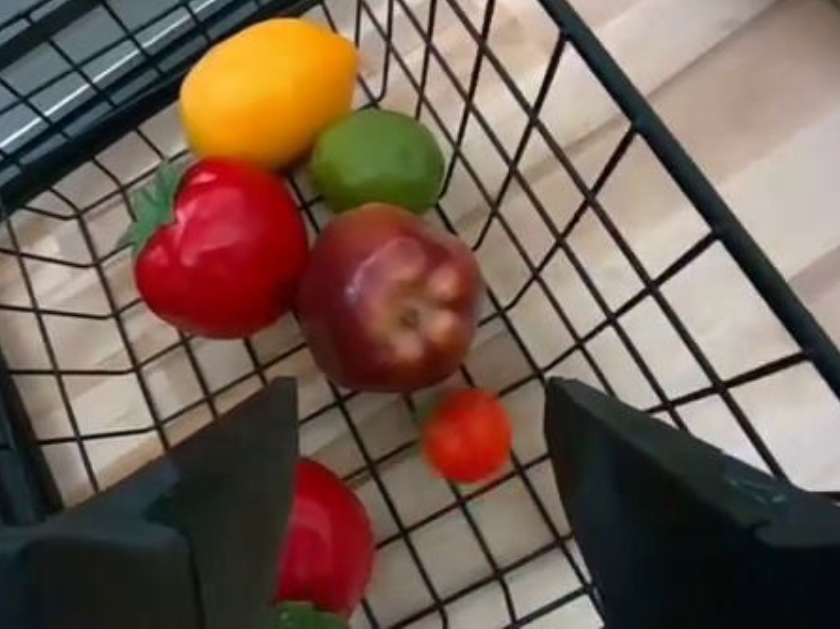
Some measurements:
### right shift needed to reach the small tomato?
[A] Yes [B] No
A

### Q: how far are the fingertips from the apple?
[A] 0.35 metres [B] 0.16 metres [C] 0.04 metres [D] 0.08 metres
D

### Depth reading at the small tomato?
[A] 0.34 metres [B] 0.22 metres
B

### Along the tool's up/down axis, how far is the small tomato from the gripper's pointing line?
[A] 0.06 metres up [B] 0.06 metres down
B

